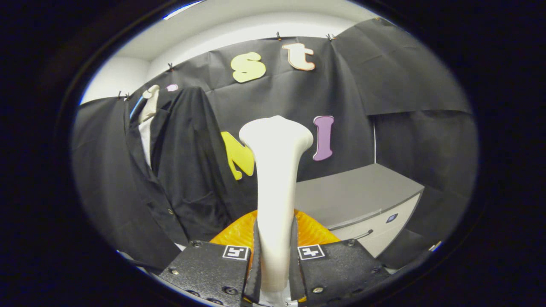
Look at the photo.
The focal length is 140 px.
Looking through the camera, the point at x=338, y=140 is about 794 millimeters away.
Given the point at x=340, y=215 and the point at x=315, y=251, the farther one from the lens is the point at x=340, y=215.
The camera sees the point at x=279, y=229 at a depth of 101 millimeters.
Seen from the camera, the point at x=380, y=86 lies at a depth of 477 millimeters.
Between the point at x=263, y=54 and the point at x=311, y=242, the greater distance from the camera belongs to the point at x=263, y=54.
